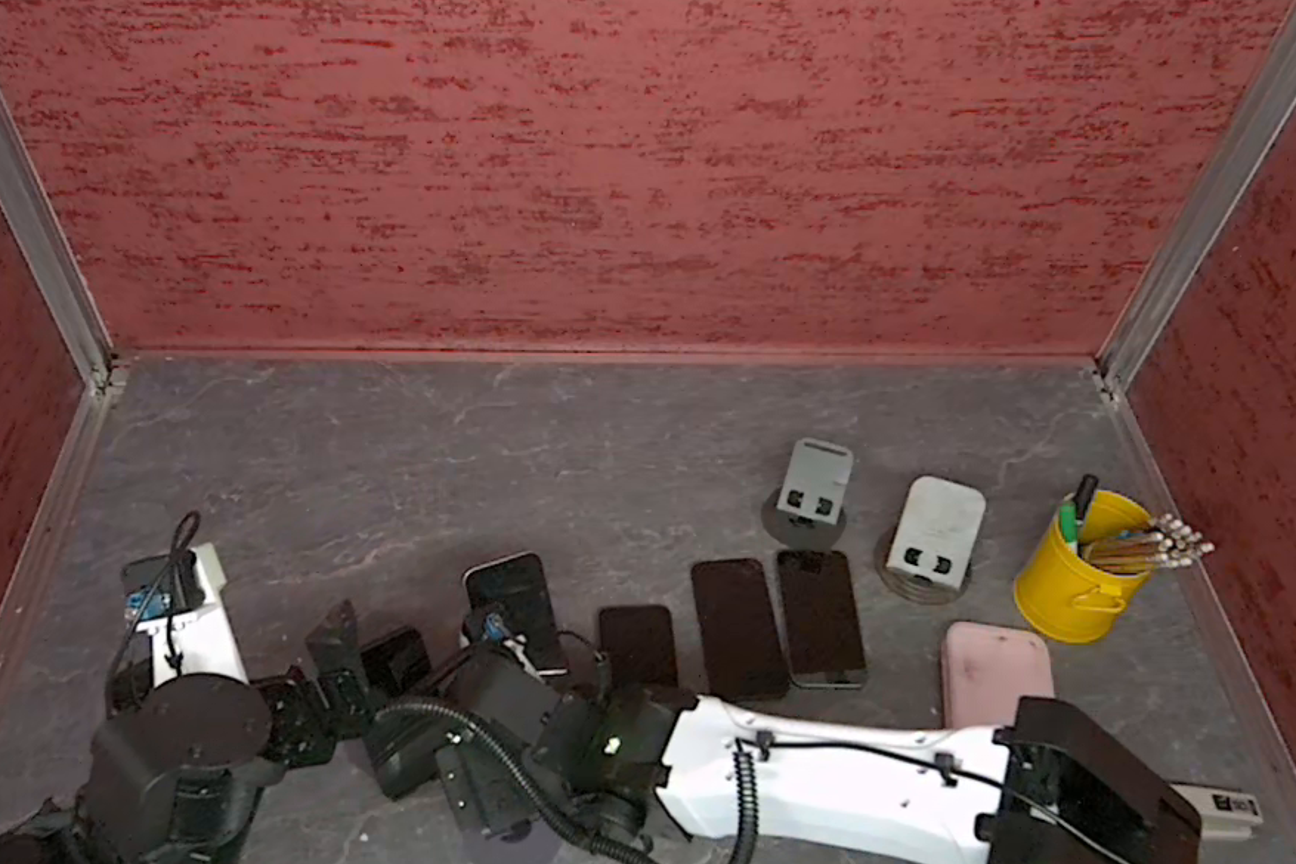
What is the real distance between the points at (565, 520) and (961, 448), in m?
0.441
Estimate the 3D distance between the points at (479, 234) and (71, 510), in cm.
51.7
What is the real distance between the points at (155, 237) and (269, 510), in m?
0.319
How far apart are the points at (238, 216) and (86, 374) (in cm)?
30.6
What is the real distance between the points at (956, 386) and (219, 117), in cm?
83.7
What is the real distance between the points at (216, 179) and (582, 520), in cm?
50.6
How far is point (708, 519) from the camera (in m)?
1.096
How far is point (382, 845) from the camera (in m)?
0.882
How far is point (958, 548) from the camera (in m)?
0.999
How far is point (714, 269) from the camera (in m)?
1.165
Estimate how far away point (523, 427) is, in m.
1.180
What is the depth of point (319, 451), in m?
1.156
